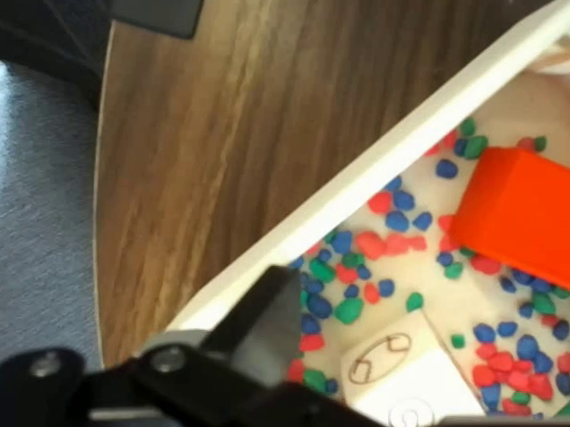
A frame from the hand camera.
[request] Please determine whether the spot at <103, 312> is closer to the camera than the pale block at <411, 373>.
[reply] No.
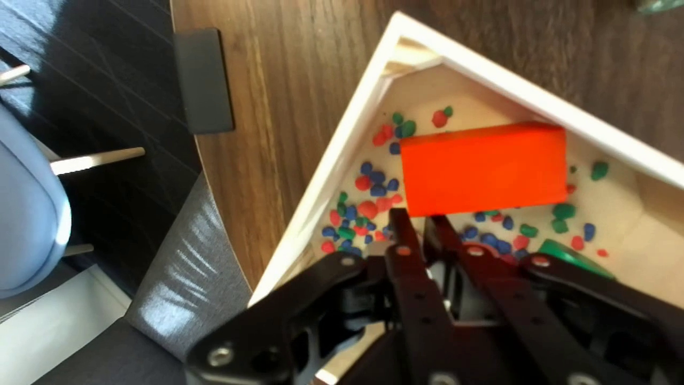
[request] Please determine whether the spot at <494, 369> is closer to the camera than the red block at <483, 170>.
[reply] Yes.
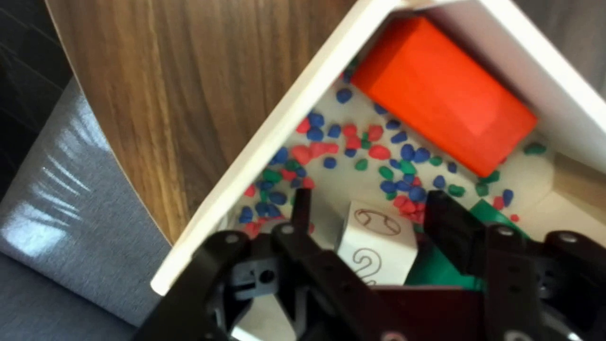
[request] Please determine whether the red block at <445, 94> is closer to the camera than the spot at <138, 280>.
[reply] Yes.
